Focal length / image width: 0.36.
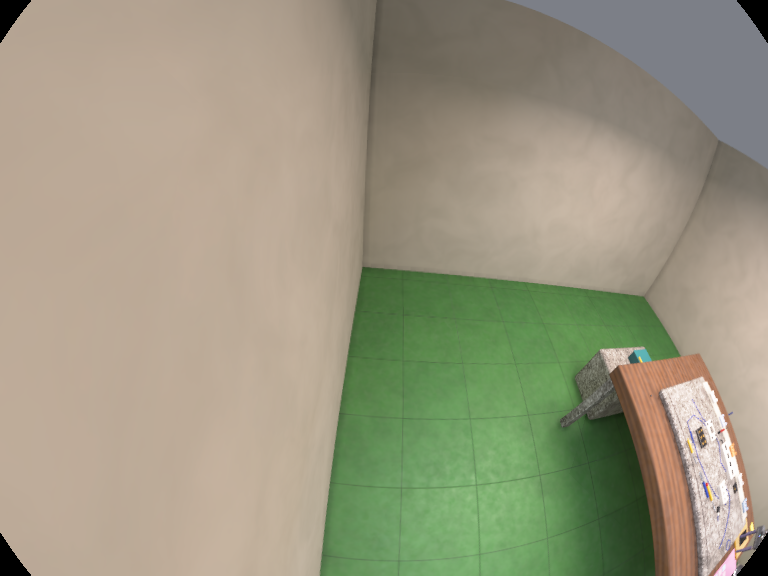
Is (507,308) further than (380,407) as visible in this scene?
Yes

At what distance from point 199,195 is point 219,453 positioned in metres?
0.321

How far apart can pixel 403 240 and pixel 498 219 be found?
2.933 ft

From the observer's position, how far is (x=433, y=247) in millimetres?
2511

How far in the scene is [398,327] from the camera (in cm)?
215.4

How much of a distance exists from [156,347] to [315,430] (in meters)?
0.856

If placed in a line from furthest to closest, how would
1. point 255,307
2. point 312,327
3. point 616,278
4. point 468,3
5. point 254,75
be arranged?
point 616,278 → point 468,3 → point 312,327 → point 255,307 → point 254,75

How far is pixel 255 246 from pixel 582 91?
2539 mm

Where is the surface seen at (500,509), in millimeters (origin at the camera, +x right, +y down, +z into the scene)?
(677, 1287, 1126)

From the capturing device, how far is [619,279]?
2.596 metres

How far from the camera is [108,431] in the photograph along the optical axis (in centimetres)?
11.0

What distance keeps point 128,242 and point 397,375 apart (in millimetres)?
1823

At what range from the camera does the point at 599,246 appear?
232.8 centimetres

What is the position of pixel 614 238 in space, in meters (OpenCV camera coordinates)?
(2.535, -0.544, 2.236)

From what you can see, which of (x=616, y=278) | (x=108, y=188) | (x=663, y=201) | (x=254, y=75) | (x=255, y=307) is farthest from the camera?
(x=616, y=278)

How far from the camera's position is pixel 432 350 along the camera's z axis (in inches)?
78.92

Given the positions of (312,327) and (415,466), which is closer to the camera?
(312,327)

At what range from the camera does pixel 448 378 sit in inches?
71.91

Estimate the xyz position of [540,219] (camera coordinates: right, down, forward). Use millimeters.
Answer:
(1459, -638, 2218)

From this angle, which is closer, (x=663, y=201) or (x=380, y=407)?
(x=380, y=407)

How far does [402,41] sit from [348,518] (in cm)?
296.2

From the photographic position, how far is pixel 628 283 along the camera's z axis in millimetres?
2625

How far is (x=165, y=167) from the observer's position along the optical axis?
6.68 inches
